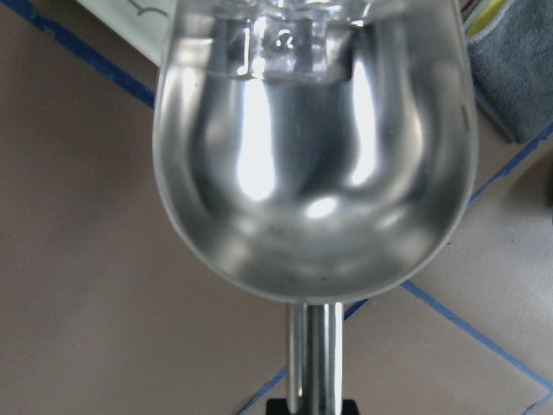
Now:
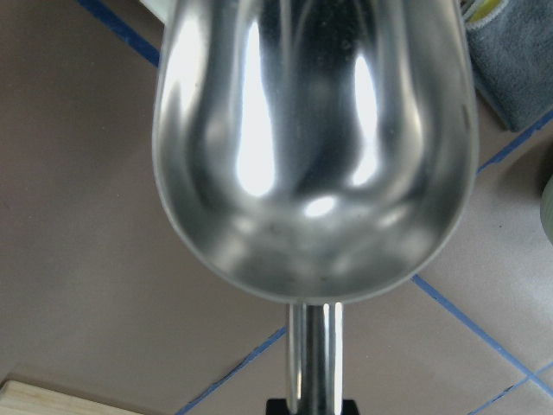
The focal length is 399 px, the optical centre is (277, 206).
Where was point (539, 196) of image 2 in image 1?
[550, 207]
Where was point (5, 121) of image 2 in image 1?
out of view
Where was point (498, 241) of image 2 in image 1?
[511, 256]
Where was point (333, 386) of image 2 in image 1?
on the gripper
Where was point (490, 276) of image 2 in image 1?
[505, 292]
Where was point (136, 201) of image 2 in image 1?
[131, 241]
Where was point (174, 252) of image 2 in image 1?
[173, 290]
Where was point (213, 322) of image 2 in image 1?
[220, 360]
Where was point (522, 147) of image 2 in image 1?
[529, 158]
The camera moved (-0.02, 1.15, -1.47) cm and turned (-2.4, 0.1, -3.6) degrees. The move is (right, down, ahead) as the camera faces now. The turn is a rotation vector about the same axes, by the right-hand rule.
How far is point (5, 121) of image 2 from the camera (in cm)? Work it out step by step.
In image 1: out of view, so can't triangulate
Depth ≈ 27.2 cm
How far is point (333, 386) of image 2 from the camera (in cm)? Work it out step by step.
In image 1: it moves with the camera, so can't triangulate
Depth ≈ 11.3 cm
